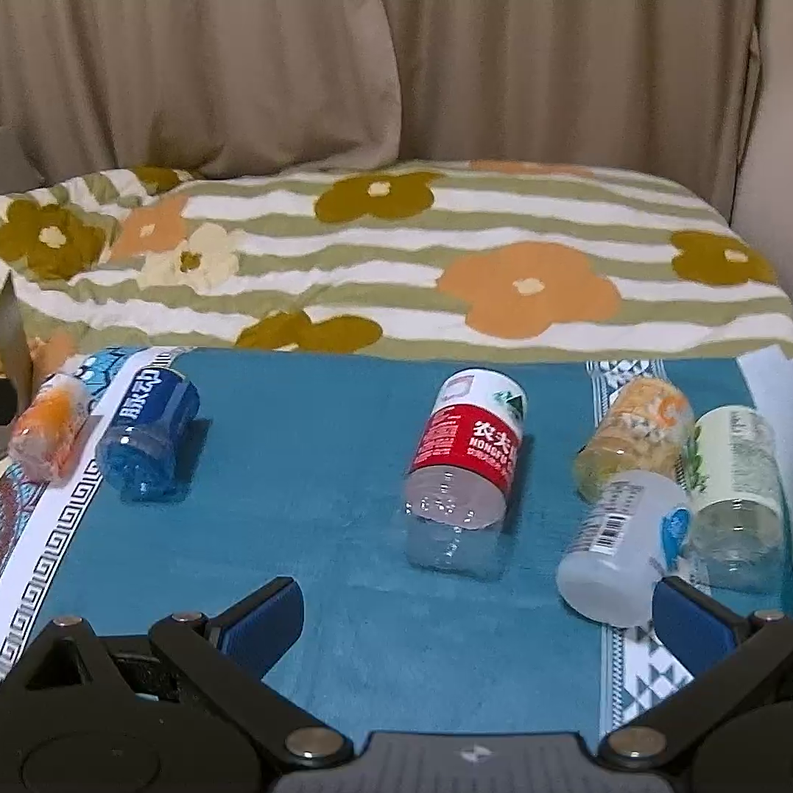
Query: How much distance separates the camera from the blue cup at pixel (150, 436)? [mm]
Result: The camera is separated from the blue cup at pixel (150, 436) by 335 mm.
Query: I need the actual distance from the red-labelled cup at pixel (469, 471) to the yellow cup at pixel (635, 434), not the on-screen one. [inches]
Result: The segment joining the red-labelled cup at pixel (469, 471) and the yellow cup at pixel (635, 434) has a length of 4.1 in.
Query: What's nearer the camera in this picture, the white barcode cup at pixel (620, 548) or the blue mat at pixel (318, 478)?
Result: In the comparison between the white barcode cup at pixel (620, 548) and the blue mat at pixel (318, 478), the closer to the camera is the white barcode cup.
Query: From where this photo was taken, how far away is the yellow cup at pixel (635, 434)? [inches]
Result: Along the camera's viewing axis, the yellow cup at pixel (635, 434) is 12.8 in out.
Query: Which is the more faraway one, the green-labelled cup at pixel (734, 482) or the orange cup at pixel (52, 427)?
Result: Comparing how far the green-labelled cup at pixel (734, 482) and the orange cup at pixel (52, 427) are from the camera, the farther is the orange cup.
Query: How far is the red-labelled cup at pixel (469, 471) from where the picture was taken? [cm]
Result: The depth of the red-labelled cup at pixel (469, 471) is 30.5 cm.
